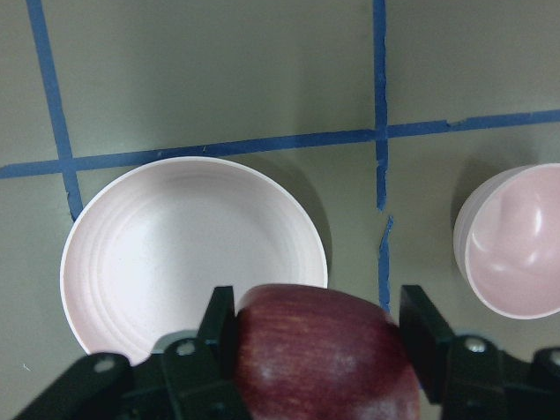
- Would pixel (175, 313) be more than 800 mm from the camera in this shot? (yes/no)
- No
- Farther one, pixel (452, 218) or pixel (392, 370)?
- Pixel (452, 218)
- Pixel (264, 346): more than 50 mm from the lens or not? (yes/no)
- Yes
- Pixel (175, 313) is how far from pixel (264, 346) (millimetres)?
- 232 mm
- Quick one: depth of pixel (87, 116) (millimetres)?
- 302 mm
